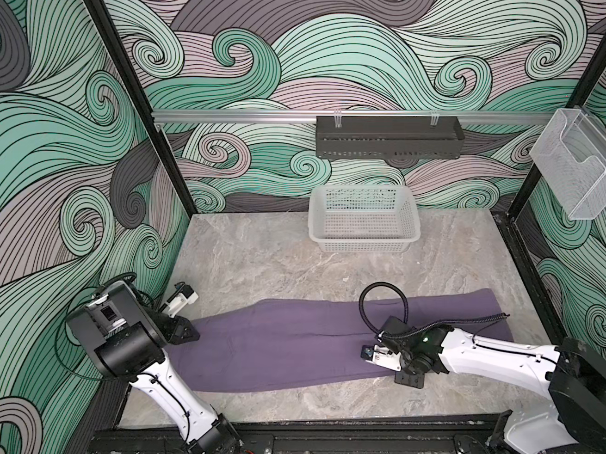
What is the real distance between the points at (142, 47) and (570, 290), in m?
1.337
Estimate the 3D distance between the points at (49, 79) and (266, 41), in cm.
46.3
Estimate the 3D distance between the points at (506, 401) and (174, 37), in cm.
120.7
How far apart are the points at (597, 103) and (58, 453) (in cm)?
148.4
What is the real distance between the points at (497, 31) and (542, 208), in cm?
57.5
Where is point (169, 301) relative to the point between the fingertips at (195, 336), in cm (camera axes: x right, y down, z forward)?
-3.5, -10.9, -7.3
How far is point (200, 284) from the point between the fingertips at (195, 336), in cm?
18.1
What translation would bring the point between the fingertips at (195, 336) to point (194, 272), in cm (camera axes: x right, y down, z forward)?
-7.2, -16.1, 15.9
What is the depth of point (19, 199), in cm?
60.1
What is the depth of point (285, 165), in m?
1.124
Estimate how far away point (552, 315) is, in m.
1.025
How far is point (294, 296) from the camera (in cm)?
101.6
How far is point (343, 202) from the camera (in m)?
1.218
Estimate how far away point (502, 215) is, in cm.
127.0
